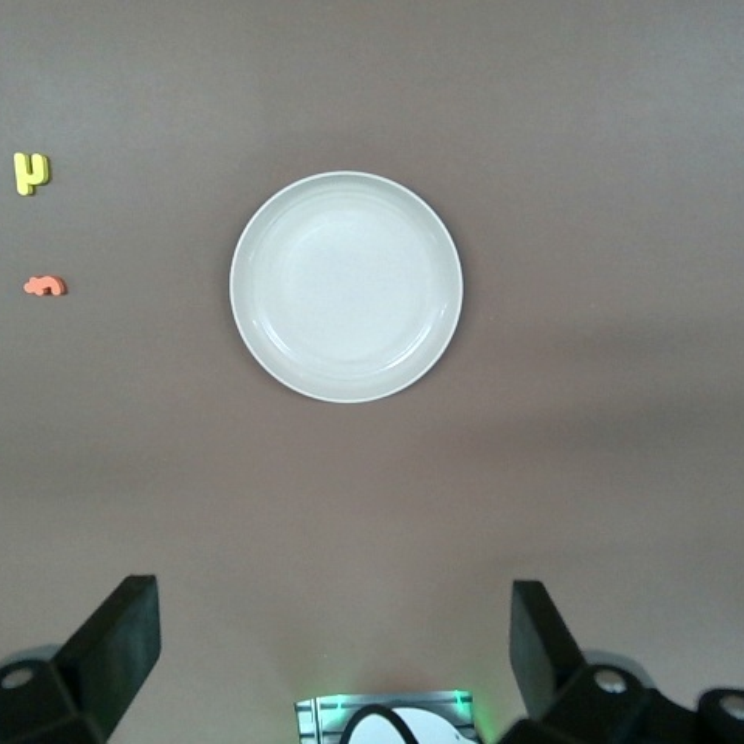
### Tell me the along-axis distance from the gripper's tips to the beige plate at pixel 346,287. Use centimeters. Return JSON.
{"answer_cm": 38.0}

